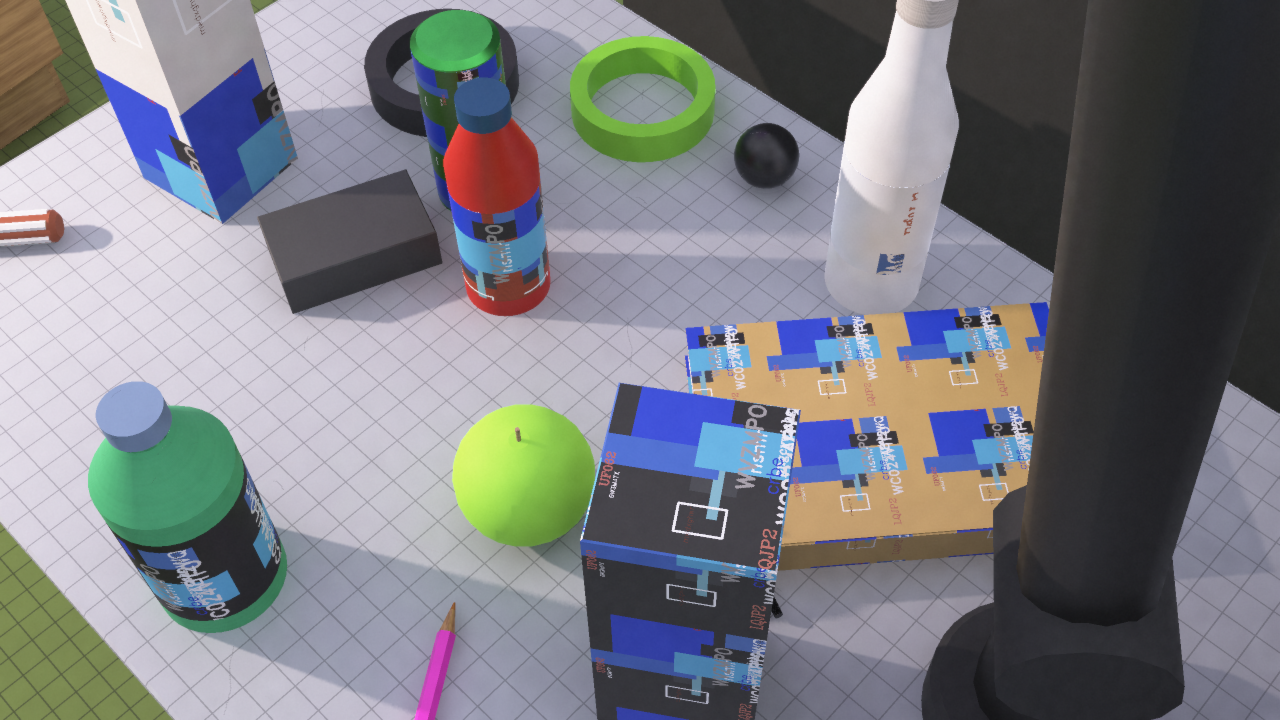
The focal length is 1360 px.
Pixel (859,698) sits 698 millimeters from the camera.
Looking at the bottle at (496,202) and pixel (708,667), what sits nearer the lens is pixel (708,667).
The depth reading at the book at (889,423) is 762 millimeters.
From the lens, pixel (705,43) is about 1323 millimeters away.
